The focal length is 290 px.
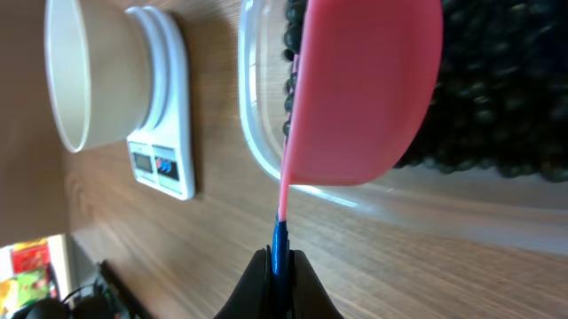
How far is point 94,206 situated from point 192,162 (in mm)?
525

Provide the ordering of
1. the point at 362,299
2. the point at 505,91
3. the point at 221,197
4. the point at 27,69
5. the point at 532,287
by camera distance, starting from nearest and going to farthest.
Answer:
1. the point at 505,91
2. the point at 532,287
3. the point at 362,299
4. the point at 221,197
5. the point at 27,69

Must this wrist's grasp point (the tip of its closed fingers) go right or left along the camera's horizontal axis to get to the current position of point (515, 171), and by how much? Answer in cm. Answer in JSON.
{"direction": "right", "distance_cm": 8.9}

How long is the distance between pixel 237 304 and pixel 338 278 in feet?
0.553

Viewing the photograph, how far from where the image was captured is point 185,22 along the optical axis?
31.2 cm

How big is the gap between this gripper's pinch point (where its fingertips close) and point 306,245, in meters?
0.140

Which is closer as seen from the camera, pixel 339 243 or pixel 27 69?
pixel 339 243

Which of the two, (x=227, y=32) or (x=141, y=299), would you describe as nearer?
(x=227, y=32)

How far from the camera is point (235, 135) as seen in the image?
0.900 ft

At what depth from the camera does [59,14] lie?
1.022 ft

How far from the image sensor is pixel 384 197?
17.9cm

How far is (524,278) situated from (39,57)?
3.750 ft

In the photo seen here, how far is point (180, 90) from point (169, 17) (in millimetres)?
84

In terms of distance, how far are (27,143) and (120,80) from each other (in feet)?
2.770

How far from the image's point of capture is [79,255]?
81.32 inches

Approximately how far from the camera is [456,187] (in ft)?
0.494

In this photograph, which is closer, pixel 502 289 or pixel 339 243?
pixel 502 289

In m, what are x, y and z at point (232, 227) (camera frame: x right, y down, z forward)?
(-0.050, 0.071, 0.297)

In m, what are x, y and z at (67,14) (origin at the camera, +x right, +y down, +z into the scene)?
(-0.235, -0.159, 0.314)

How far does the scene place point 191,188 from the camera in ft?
1.067

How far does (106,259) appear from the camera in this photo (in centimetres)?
68.3

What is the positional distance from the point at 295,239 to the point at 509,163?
0.533 ft

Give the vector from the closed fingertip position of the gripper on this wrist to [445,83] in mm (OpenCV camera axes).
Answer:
(71, -67, 27)

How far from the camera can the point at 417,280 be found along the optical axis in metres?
0.171

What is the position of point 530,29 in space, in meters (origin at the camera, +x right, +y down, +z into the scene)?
(0.089, -0.046, 0.102)

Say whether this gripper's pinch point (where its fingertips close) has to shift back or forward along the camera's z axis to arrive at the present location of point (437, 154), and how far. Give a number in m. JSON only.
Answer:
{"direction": "forward", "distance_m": 0.032}

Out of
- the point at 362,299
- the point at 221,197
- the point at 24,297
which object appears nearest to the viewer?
the point at 362,299
